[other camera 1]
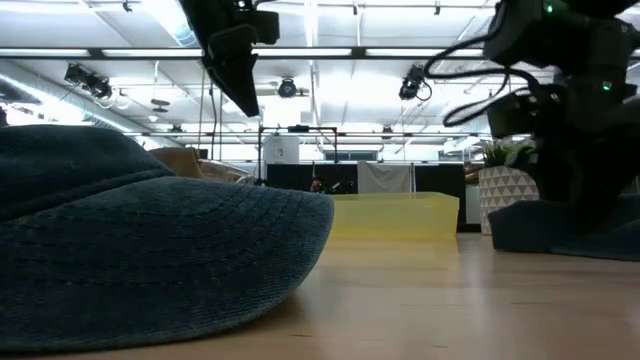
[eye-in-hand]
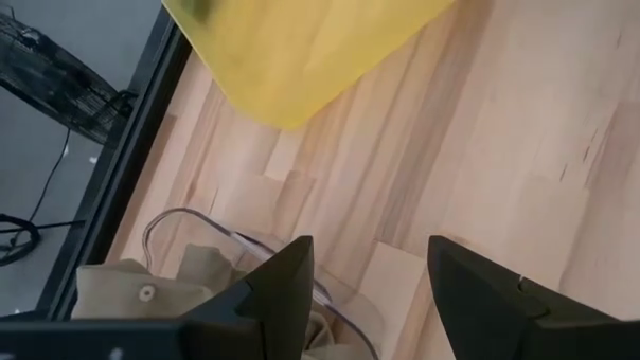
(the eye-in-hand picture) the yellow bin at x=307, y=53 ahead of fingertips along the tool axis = 250mm
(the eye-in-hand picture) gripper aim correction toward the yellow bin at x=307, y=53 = Left: 43mm / up: 70mm
